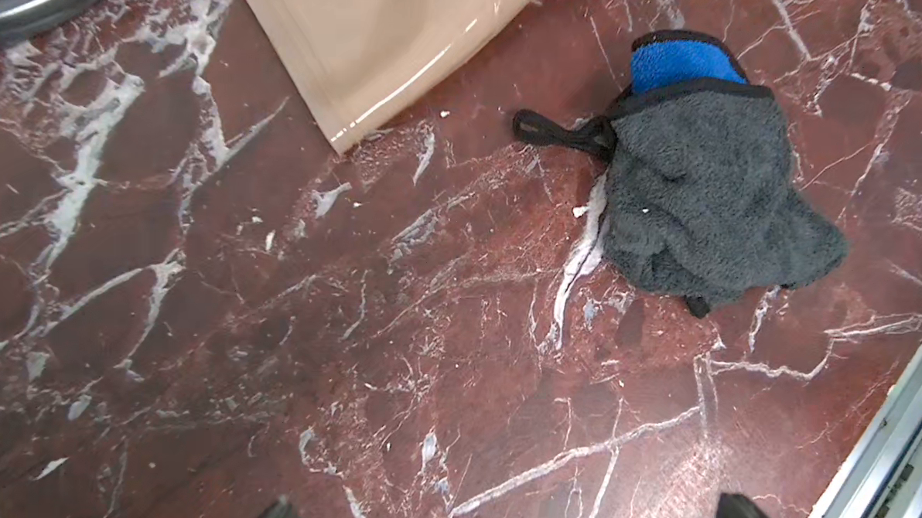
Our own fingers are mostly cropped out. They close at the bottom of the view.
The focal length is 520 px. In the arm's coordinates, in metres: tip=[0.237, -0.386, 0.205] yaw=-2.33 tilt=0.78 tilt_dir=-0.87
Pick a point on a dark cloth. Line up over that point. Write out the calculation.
Dark cloth: pixel (707, 189)
Where the gripper would land: (467, 440)
Error right in the picture ≈ 0.110 m
Error up in the picture ≈ 0.109 m
Picture right, in the arm's axes = (cos(yaw), sin(yaw)) = (cos(-2.33), sin(-2.33)) = (-0.688, -0.725)
Picture up, in the arm's axes = (-sin(yaw), cos(yaw)) = (0.725, -0.688)
Move = error right × picture right + error up × picture up = 0.110 × (-0.688, -0.725) + 0.109 × (0.725, -0.688) = (0.003, -0.155) m
Target = tip + move = (0.237, -0.386) + (0.003, -0.155) = (0.240, -0.541) m
Distance to move = √(0.003² + (-0.155)²) = 0.155 m
Lined up already (within 0.02 m)? 0.155 ≥ 0.02, so no
